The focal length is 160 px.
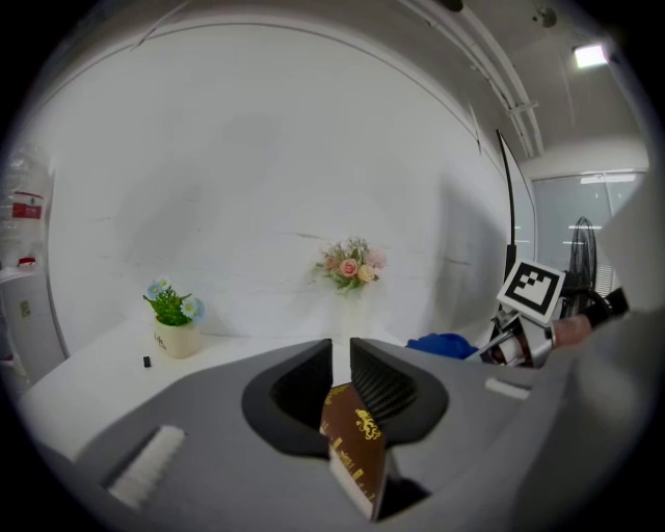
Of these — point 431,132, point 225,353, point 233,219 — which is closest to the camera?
point 225,353

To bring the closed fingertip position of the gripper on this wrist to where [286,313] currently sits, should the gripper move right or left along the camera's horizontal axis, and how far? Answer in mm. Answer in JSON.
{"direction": "left", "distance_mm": 144}

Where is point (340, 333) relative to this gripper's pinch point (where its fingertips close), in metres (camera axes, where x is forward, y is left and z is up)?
(0.381, -0.013, -0.174)

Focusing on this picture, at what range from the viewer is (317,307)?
458 millimetres

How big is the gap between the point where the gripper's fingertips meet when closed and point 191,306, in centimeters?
30.8

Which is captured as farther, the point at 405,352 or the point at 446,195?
the point at 446,195

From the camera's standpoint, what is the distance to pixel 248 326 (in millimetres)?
392

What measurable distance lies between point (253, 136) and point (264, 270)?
39.4 cm

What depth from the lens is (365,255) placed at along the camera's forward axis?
1.266 feet

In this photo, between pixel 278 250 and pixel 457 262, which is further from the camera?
pixel 457 262

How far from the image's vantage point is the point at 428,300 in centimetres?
63.8

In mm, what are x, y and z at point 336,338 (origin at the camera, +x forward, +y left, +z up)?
(466, -7, -234)

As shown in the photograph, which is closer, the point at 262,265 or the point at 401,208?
the point at 262,265

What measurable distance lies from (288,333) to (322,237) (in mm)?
301

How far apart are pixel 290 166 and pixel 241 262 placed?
0.299 metres

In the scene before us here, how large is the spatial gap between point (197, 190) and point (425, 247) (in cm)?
81.0

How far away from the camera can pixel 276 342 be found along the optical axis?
40.0 centimetres

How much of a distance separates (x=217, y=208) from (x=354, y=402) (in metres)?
0.514

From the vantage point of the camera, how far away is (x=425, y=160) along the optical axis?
57.8cm

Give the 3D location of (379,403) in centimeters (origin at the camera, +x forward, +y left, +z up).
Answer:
(7.2, -2.7, -8.2)

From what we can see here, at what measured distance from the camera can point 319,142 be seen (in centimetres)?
41.6

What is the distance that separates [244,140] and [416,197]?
634mm

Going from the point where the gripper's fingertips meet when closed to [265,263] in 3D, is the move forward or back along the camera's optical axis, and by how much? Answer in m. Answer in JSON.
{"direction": "forward", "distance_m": 0.289}

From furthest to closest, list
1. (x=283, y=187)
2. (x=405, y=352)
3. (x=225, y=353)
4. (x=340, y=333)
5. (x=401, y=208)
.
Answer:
(x=401, y=208) > (x=340, y=333) > (x=283, y=187) > (x=225, y=353) > (x=405, y=352)

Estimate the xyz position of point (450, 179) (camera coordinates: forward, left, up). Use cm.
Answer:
(65.1, -61.3, 44.8)

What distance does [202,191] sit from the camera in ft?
1.053

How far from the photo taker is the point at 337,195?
451 mm
